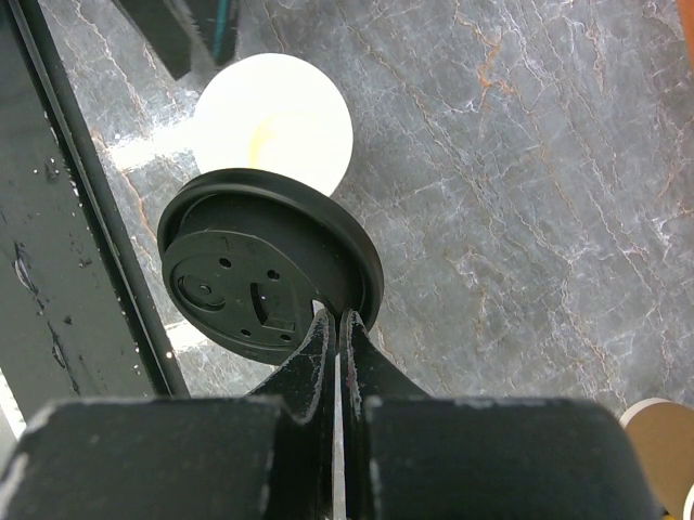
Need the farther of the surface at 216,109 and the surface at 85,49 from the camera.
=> the surface at 85,49
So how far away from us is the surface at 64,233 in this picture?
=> about 33.1 centimeters
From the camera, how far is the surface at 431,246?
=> about 33.3 centimeters
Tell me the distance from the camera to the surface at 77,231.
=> about 33.2 centimeters
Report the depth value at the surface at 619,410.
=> about 35.2 centimeters
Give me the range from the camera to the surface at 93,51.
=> about 31.3 centimeters
